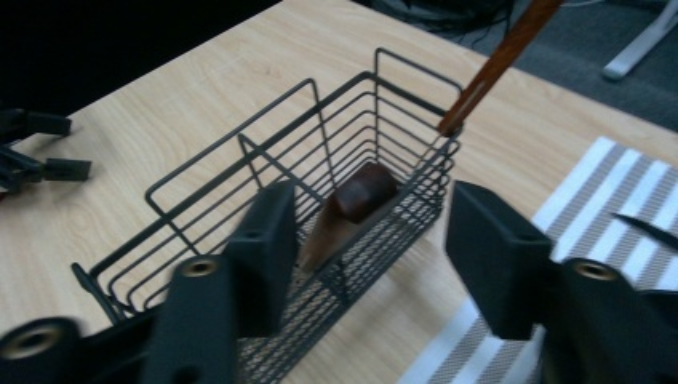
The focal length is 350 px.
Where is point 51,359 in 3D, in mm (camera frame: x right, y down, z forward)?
(-41, 24, 50)

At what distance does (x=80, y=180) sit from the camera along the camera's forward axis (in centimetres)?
37.5

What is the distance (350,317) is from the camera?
26.9 centimetres

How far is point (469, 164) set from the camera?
343mm

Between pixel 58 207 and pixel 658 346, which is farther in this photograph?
pixel 58 207

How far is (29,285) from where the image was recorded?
31.4 centimetres

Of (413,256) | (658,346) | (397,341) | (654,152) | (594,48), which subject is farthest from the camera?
(594,48)

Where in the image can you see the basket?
[264,168]

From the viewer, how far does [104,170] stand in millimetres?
390

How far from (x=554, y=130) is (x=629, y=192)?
89 millimetres

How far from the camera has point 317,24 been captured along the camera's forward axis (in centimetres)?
52.6

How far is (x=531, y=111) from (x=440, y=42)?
164 millimetres

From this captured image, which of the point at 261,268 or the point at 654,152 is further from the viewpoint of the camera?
the point at 654,152

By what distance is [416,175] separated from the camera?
0.182 meters

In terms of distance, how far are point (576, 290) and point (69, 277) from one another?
38.8 centimetres

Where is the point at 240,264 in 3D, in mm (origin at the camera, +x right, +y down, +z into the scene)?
(-21, 16, 75)

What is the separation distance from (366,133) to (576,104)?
0.230m

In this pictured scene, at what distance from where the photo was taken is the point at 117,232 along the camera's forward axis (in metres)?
0.338
